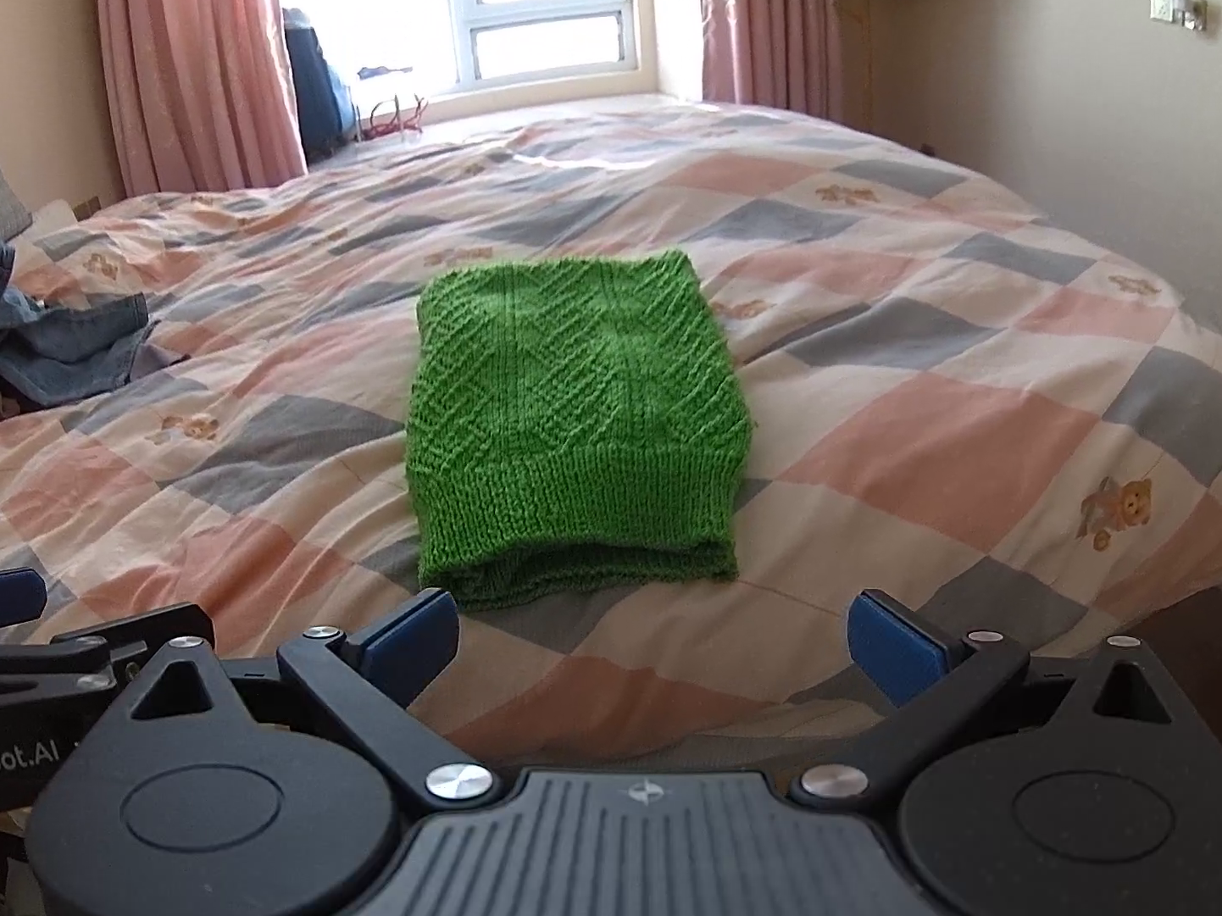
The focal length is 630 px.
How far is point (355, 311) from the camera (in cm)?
60.2
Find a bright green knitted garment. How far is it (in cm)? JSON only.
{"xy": [580, 427], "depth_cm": 31.5}
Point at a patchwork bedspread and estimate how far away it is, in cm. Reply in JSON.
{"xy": [1000, 427], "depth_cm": 34.4}
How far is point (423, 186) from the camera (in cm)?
103.2
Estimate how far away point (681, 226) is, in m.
0.67
